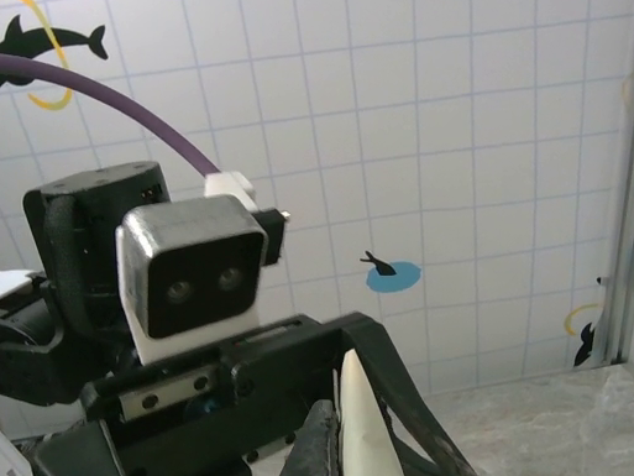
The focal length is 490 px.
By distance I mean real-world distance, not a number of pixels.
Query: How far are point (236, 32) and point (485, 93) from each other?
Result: 33 cm
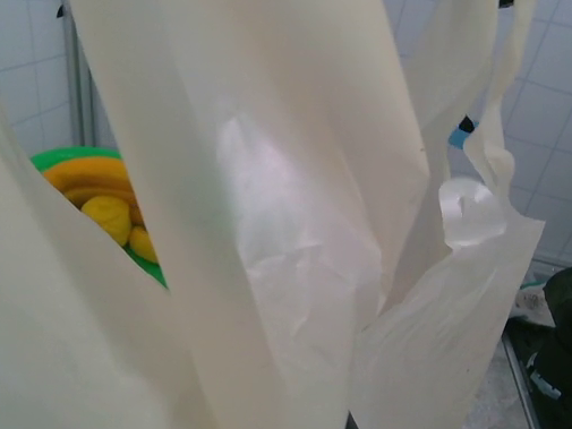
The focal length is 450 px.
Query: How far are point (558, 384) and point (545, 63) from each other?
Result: 45 cm
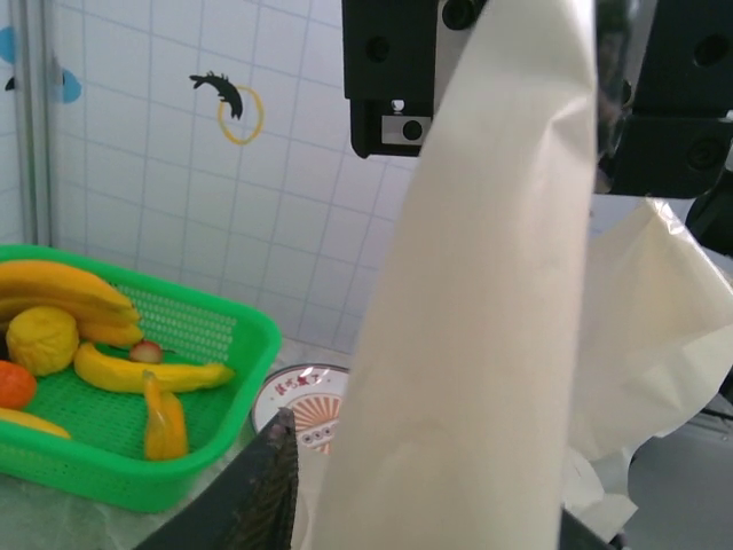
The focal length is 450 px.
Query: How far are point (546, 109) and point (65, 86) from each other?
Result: 80 cm
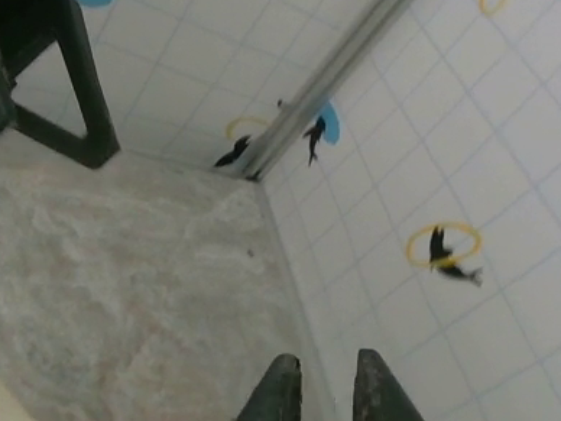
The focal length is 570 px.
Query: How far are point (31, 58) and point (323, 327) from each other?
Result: 64 cm
